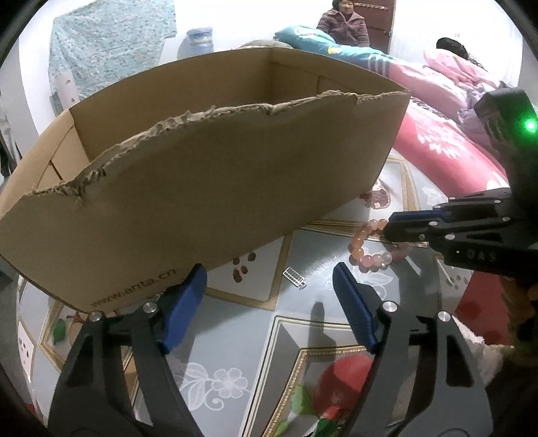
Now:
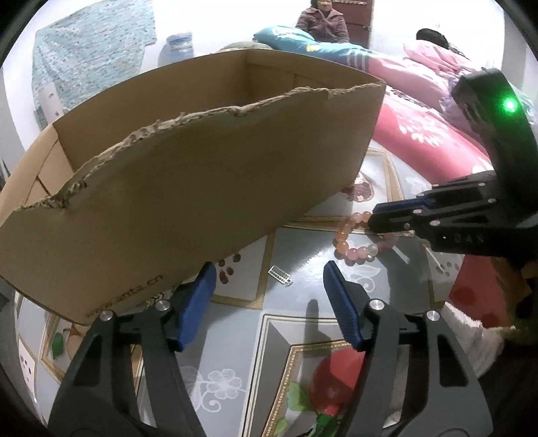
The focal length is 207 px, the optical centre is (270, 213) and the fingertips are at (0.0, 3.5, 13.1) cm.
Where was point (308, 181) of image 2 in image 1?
[330, 184]
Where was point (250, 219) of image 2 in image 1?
[270, 219]
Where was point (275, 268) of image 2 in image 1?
[290, 269]
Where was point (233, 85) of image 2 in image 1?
[254, 83]
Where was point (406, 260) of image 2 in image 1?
[418, 270]
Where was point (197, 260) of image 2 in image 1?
[211, 257]
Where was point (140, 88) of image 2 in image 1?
[155, 80]
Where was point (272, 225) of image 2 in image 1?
[289, 227]
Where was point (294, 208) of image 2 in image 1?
[313, 211]
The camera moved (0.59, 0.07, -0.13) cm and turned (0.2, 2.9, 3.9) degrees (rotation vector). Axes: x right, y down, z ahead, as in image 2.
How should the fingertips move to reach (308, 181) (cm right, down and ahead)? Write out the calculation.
In image 1: (330, 184)
Lens distortion: small
Corrected for the turn = (330, 184) rotated by (-0.2, -2.9, -3.9) degrees = (317, 182)
Disparity in x = 317 - 308 = 9 px, too small to triangulate
Depth ≈ 14.6 cm
Right of the camera = (x - centre x) · depth / focal length = (308 - 270) · 14.6 / 207 = 2.7 cm
Down from the camera = (y - centre y) · depth / focal length = (181 - 213) · 14.6 / 207 = -2.3 cm
From the fingertips = (right, down, depth) - fingertips = (2.7, -2.3, 14.6) - (0.0, 3.5, 13.1) = (2.7, -5.8, 1.5) cm
Between the fingers? no
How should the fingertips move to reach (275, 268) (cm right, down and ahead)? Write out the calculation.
In image 1: (290, 269)
Lens distortion: small
Corrected for the turn = (290, 269) rotated by (-0.2, -2.9, -3.9) degrees = (283, 268)
Disparity in x = 283 - 275 = 8 px, too small to triangulate
Depth ≈ 14.5 cm
Right of the camera = (x - centre x) · depth / focal length = (275 - 270) · 14.5 / 207 = 0.4 cm
Down from the camera = (y - centre y) · depth / focal length = (268 - 213) · 14.5 / 207 = 3.9 cm
From the fingertips = (right, down, depth) - fingertips = (0.4, 3.9, 14.5) - (0.0, 3.5, 13.1) = (0.4, 0.4, 1.4) cm
Between the fingers? maybe
